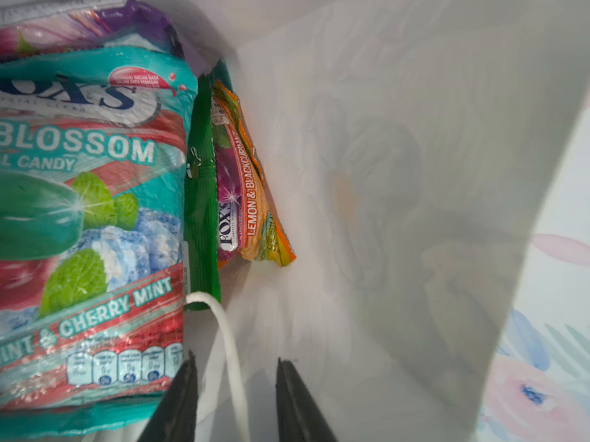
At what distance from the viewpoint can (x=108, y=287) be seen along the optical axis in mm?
95

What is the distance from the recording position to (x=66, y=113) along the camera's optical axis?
0.322ft

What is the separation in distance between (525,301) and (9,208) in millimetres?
506

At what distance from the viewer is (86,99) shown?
103 mm

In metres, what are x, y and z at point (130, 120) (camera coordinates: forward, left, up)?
(0.110, 0.072, 0.041)

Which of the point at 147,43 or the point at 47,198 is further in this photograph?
the point at 147,43

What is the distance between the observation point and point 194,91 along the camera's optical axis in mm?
139

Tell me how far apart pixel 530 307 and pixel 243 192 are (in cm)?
41.3

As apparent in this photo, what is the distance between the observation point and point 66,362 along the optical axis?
3.41 inches

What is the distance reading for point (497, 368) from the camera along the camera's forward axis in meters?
0.480

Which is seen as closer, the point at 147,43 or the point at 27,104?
the point at 27,104

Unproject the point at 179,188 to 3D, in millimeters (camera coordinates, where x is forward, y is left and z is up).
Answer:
(122, 54, 14)

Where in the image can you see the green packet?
(204, 193)

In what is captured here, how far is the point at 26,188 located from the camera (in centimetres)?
8.6

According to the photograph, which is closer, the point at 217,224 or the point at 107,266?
the point at 107,266

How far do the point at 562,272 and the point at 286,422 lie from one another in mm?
400

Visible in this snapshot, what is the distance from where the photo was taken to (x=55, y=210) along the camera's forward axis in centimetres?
9.0

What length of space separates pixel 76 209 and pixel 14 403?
0.223 ft
